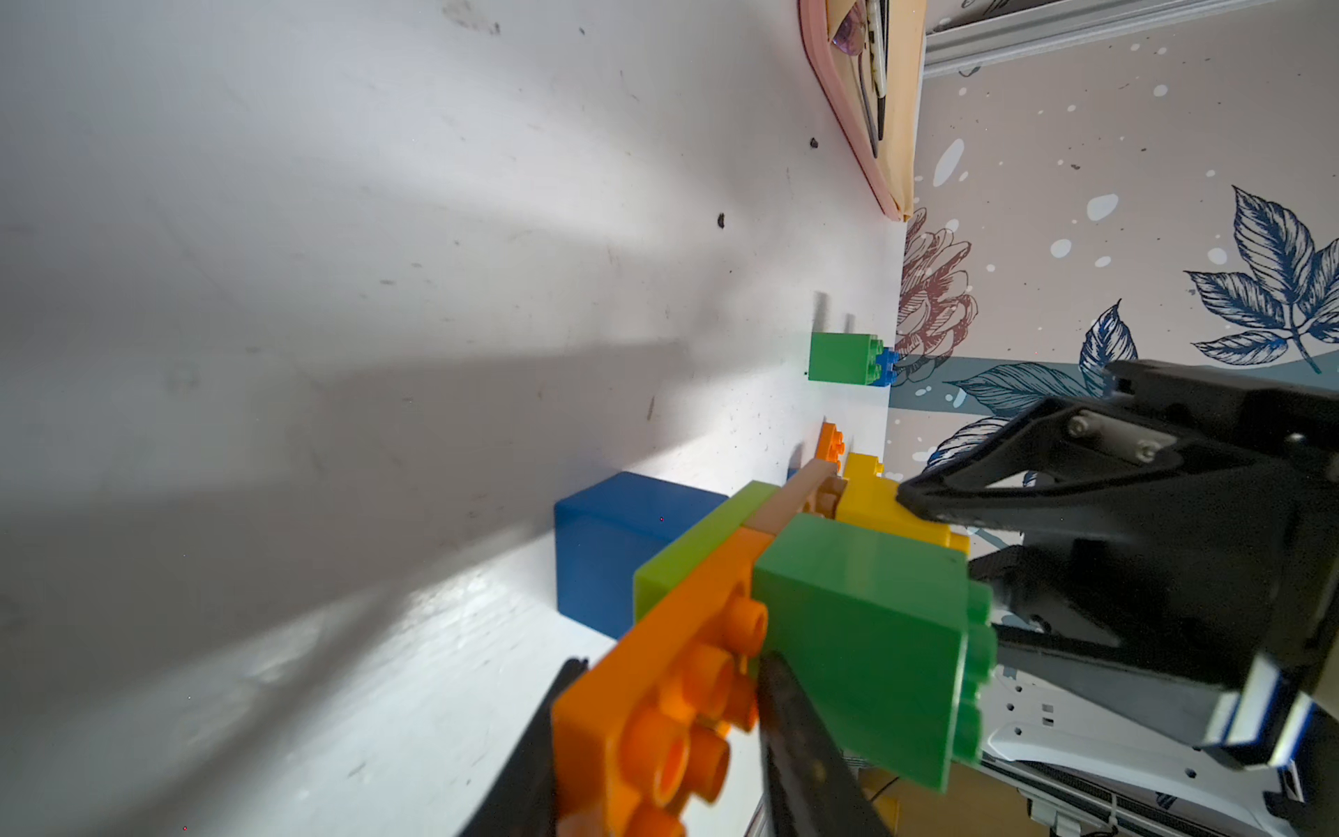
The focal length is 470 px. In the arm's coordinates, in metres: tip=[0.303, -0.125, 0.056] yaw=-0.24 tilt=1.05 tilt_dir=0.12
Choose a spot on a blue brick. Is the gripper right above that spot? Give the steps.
Blue brick: at (616, 543)
Spot straight below the gripper: (667, 675)
Error right in the picture ~ 0.018 m (as if seen from straight overhead; perspective puts the point's pixel left of the landing spot)
Error up in the picture ~ 0.014 m
Picture right, in the arm's axes = (cos(yaw), sin(yaw)) = (cos(-0.24), sin(-0.24)) = (0.971, -0.238)
Picture up, in the arm's axes = (-sin(yaw), cos(yaw)) = (0.238, 0.971)
Move = error right * picture right + error up * picture up = 0.018 * (0.971, -0.238) + 0.014 * (0.238, 0.971) = (0.021, 0.009) m
New position = tip + move = (0.303, -0.125) + (0.021, 0.009) = (0.324, -0.116) m
Distance to move = sqrt(0.021**2 + 0.009**2) = 0.023 m
Lined up (within 0.02 m)? 0.023 >= 0.02, so no
